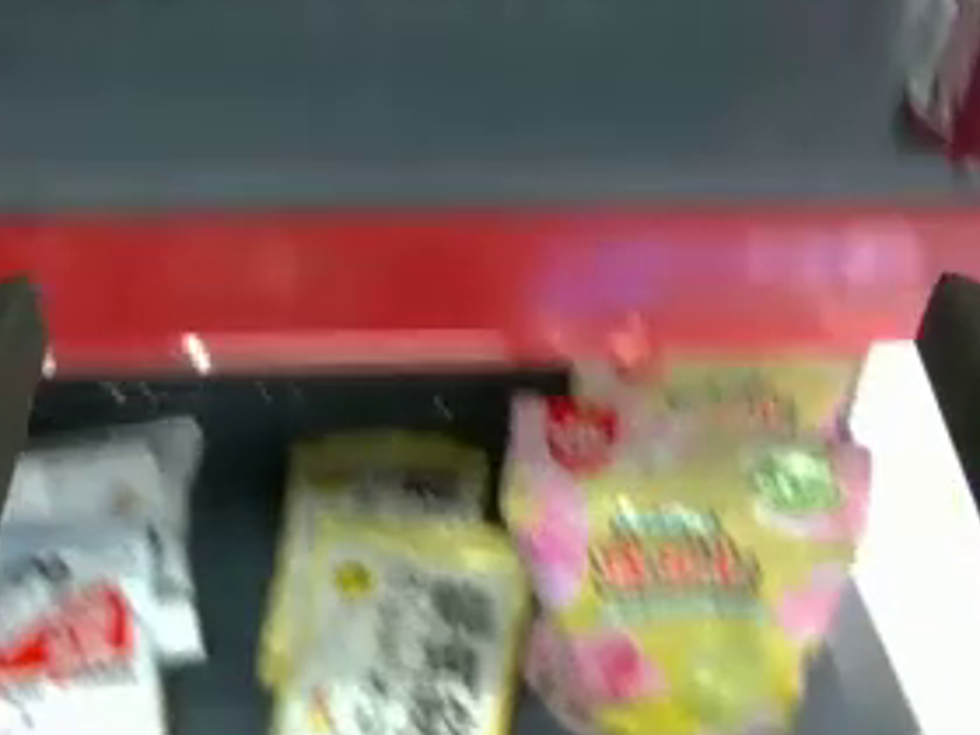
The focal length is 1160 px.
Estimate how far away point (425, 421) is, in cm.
82.0
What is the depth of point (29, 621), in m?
0.675
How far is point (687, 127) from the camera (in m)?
0.335
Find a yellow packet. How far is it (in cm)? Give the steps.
Location: (397, 701)
Edge pixels: (294, 655), (511, 693)
Size in the image = √((511 − 294)² + (693 − 655)²) = 220 px
True size ≈ 12.8 cm
Depth = focal length × true size ÷ size in the image = 1160 × 12.8 ÷ 220 = 67.5 cm
